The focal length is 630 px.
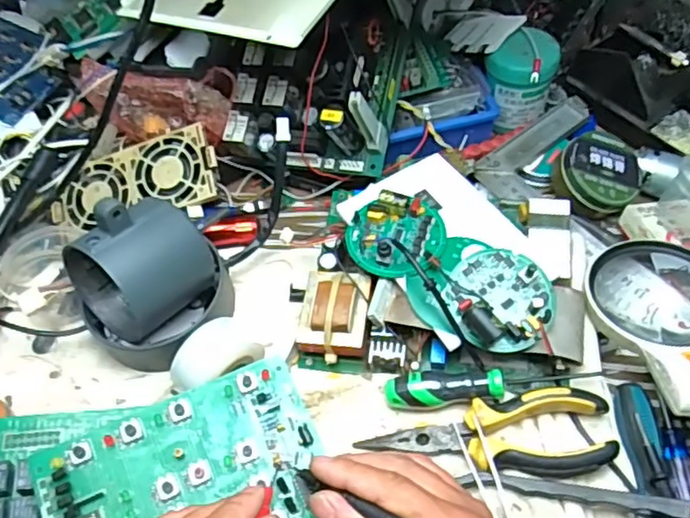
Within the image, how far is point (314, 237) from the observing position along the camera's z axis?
0.473 metres

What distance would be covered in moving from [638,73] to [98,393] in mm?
508

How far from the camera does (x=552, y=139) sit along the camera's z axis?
0.531 metres

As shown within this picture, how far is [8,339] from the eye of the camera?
1.600ft

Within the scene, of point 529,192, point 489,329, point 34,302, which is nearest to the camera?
point 489,329

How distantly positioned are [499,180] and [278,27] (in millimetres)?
221

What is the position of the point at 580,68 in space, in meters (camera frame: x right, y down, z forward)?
(0.219, -0.177, 0.582)

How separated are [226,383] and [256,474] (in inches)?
2.30

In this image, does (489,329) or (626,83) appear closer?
(489,329)

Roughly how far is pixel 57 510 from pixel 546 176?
0.431m

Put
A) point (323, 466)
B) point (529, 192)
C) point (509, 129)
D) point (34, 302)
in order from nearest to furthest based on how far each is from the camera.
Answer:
1. point (323, 466)
2. point (34, 302)
3. point (529, 192)
4. point (509, 129)

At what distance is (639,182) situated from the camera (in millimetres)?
507

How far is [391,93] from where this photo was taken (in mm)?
506

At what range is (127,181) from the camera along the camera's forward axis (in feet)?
1.673

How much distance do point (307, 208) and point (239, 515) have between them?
297mm

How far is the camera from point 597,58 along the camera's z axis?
0.564m

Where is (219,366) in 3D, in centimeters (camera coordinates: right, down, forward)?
(-8.4, 7.2, 42.0)

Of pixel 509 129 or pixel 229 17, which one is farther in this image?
pixel 509 129

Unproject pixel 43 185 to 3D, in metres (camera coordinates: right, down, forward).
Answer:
(-0.244, -0.059, 0.507)

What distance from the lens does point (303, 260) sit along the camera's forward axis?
19.91 inches

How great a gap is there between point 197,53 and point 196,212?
12.6cm

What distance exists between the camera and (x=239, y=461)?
1.231ft
